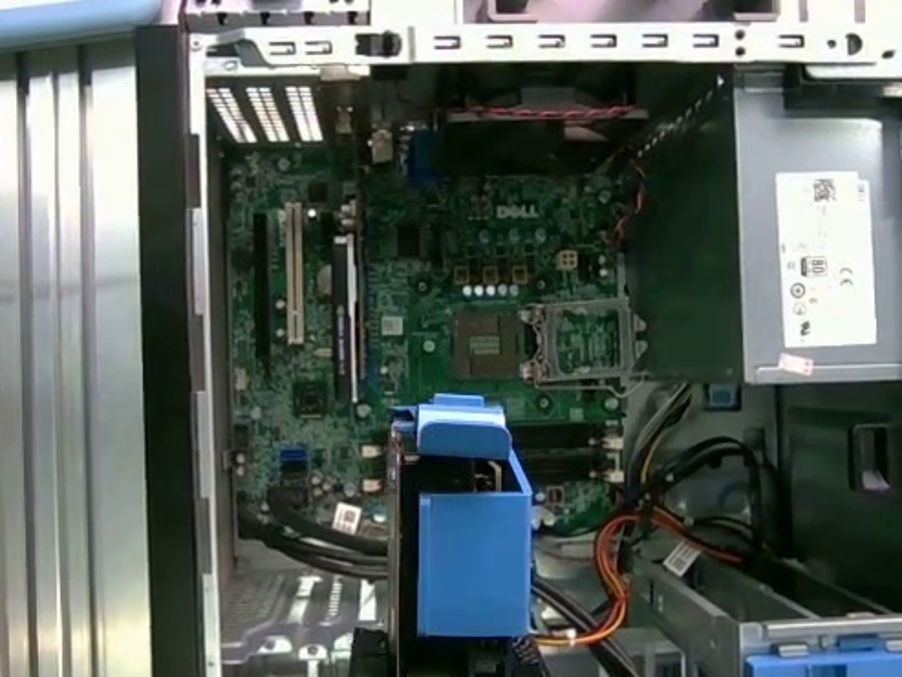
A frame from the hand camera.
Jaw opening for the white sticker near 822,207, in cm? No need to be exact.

4 centimeters

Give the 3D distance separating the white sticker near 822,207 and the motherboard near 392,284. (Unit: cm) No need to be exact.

That's roughly 24 centimeters.

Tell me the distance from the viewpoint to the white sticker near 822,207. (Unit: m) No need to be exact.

Somewhere near 0.32 meters.

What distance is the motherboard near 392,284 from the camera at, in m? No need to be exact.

0.45 meters or so.

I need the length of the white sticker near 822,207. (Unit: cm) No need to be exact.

About 8 centimeters, I think.

